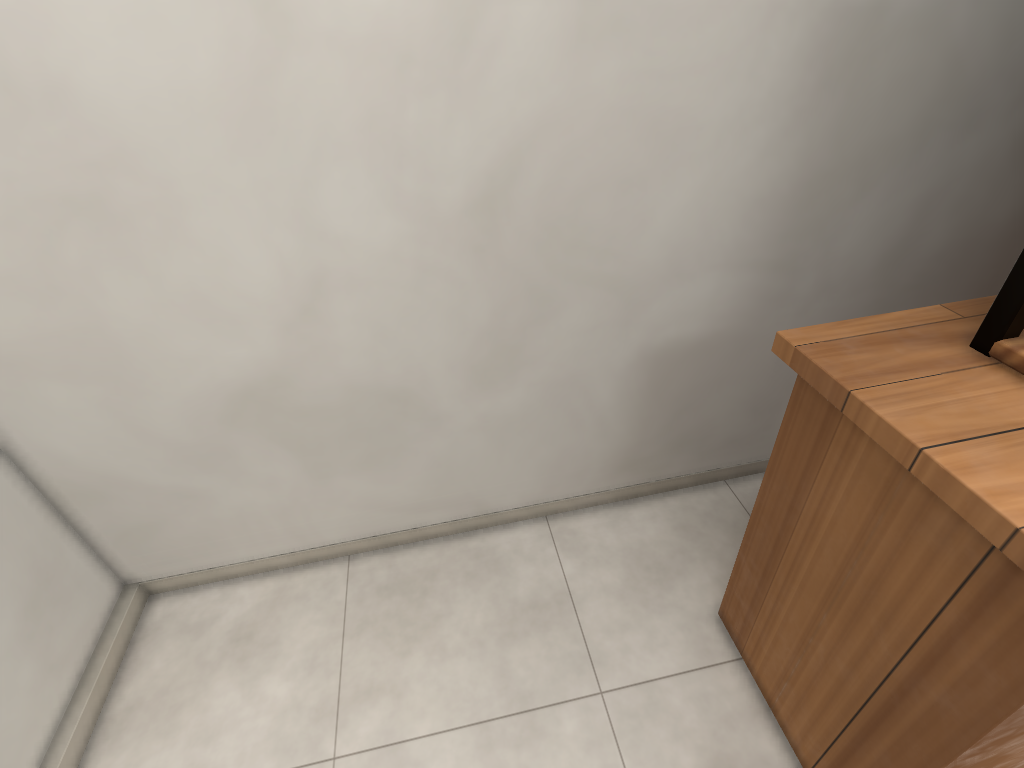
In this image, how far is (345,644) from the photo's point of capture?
4.256 feet

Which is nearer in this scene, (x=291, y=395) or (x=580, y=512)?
(x=291, y=395)

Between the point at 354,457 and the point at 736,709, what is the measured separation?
1062 millimetres

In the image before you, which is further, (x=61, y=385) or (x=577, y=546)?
(x=577, y=546)

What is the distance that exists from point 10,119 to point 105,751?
1.286m

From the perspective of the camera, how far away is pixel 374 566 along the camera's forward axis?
4.844 feet

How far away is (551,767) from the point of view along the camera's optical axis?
41.77 inches

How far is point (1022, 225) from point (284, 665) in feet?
7.095

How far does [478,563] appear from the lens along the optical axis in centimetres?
146.3

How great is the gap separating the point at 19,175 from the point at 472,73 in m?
0.760

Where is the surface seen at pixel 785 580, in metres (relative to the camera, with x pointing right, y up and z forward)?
(0.530, -0.381, 0.985)

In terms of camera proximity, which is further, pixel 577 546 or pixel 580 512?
pixel 580 512

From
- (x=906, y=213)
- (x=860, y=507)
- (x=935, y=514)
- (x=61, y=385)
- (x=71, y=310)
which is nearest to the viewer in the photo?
(x=935, y=514)

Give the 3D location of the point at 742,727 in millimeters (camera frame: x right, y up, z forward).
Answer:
(498, -741, 1097)

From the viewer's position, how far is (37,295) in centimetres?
93.7

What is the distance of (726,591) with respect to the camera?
1233 millimetres

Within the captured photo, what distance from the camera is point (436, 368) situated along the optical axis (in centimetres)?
119.7

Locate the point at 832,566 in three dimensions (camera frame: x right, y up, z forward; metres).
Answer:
(0.534, -0.304, 0.846)

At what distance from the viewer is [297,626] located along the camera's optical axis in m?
1.344

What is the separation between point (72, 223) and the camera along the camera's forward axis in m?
0.881

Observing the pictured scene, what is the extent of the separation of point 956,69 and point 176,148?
1.487 metres

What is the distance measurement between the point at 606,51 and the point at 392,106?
1.262 feet

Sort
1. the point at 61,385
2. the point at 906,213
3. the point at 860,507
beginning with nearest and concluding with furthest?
the point at 860,507
the point at 61,385
the point at 906,213
